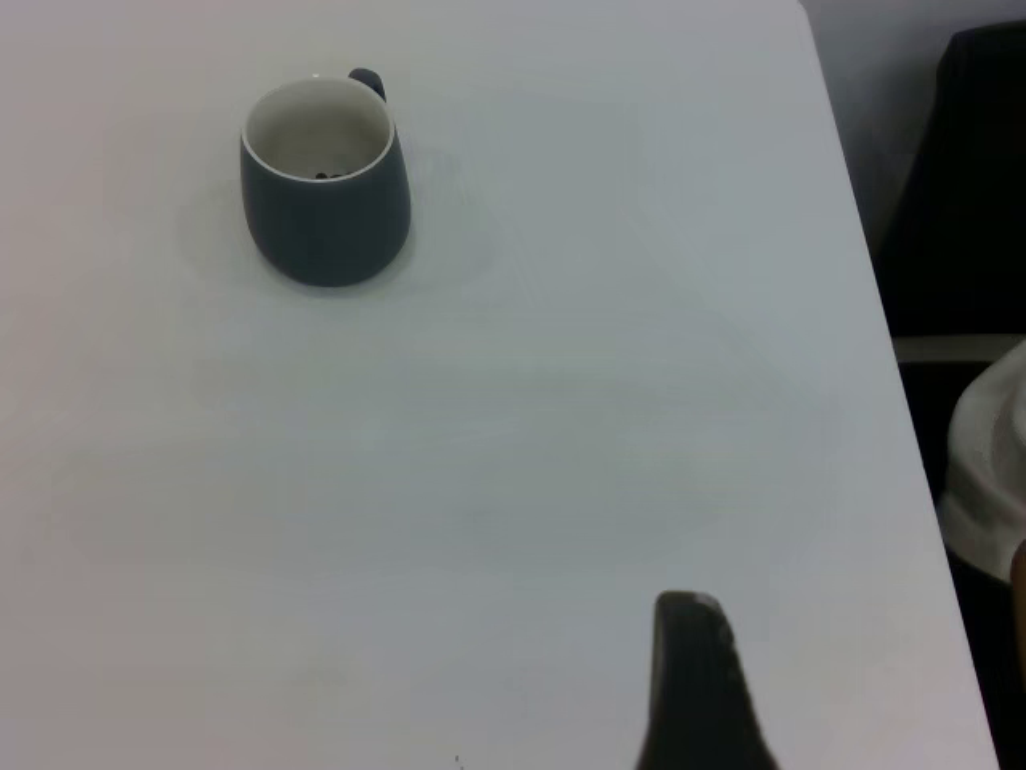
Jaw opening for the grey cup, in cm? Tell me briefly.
A grasp on the grey cup requires a jaw opening of about 8.9 centimeters.
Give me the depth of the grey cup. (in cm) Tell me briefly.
The grey cup is at a depth of 49.6 centimeters.
